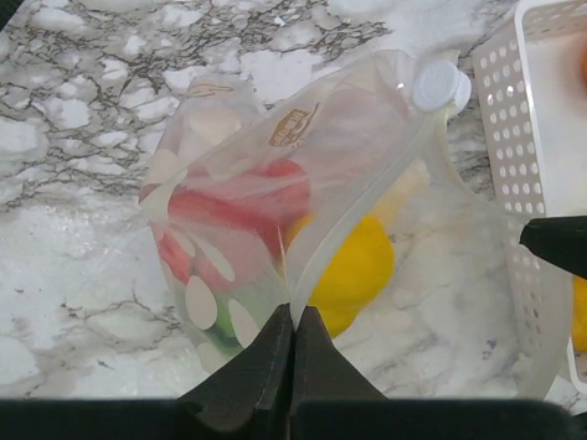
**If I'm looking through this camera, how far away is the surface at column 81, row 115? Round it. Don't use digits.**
thirty-eight centimetres

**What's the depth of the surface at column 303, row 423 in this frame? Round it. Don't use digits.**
three centimetres

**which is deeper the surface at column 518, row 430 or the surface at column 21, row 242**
the surface at column 21, row 242

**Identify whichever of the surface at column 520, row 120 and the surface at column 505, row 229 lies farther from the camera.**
the surface at column 505, row 229

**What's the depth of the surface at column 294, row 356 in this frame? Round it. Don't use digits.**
ten centimetres

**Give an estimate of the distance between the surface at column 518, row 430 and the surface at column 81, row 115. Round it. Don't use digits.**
forty centimetres

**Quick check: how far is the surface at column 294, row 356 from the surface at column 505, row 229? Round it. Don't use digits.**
thirty-six centimetres

